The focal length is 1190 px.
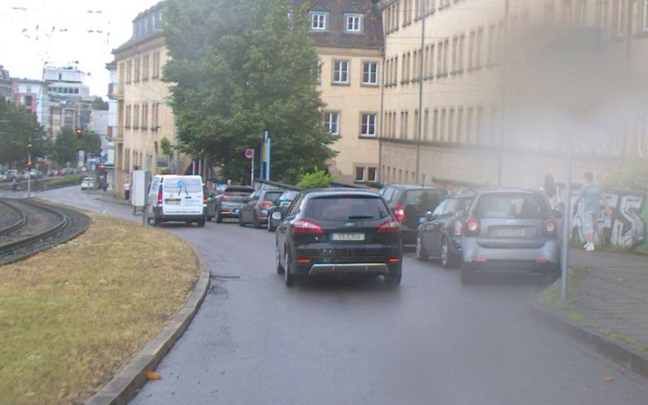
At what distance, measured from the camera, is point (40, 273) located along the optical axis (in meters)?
17.4

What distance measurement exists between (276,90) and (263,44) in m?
2.80

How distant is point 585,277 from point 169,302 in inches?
262

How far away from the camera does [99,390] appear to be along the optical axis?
8.47 metres

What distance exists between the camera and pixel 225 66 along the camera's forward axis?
6499cm

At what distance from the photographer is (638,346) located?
10.1 metres

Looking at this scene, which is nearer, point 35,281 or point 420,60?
point 35,281

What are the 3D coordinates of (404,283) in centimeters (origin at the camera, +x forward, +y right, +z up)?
(1818, 123, -117)

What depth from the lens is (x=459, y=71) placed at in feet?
216

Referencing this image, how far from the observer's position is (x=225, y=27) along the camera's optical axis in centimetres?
6798

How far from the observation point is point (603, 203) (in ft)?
88.3

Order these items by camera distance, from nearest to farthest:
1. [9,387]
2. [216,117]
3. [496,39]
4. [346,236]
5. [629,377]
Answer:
[9,387] < [629,377] < [346,236] < [496,39] < [216,117]

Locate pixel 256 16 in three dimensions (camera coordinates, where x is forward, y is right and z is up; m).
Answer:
(66.89, -3.71, 9.86)

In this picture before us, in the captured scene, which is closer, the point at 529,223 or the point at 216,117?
the point at 529,223

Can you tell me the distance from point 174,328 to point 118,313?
1290mm

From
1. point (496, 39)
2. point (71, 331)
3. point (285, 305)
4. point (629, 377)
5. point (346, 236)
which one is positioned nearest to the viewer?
point (629, 377)

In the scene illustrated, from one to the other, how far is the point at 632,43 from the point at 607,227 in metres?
13.3

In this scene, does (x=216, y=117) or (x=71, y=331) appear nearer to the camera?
(x=71, y=331)

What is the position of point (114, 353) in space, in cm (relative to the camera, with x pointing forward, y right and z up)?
(1001, -171, -118)

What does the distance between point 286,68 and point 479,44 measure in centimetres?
1161

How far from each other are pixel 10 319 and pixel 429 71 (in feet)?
208

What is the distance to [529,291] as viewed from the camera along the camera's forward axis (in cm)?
1599

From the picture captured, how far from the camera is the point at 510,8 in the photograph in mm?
54762
